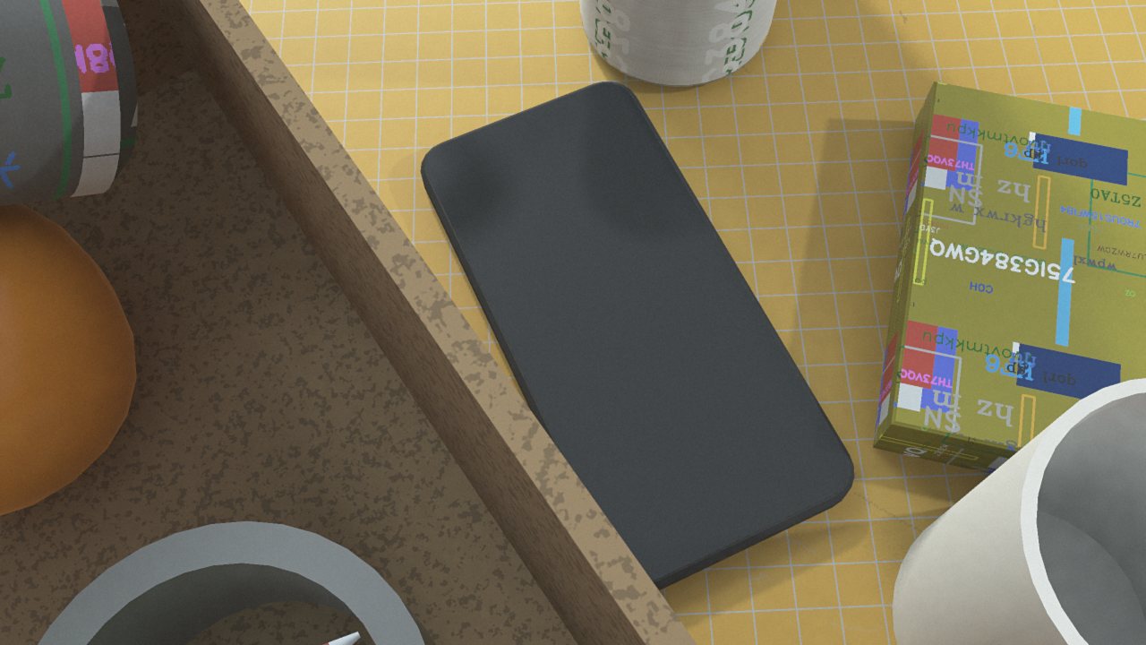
- the phone @ (635, 331) observed depth: 32.0 centimetres.
- pixel (1047, 502) observed depth: 29.3 centimetres.
- pixel (79, 402) observed depth: 26.2 centimetres.
- pixel (43, 84) observed depth: 23.3 centimetres.
- pixel (474, 80) observed depth: 36.7 centimetres.
- pixel (1071, 524) observed depth: 29.9 centimetres.
- camera-to-pixel (22, 633) distance: 29.0 centimetres.
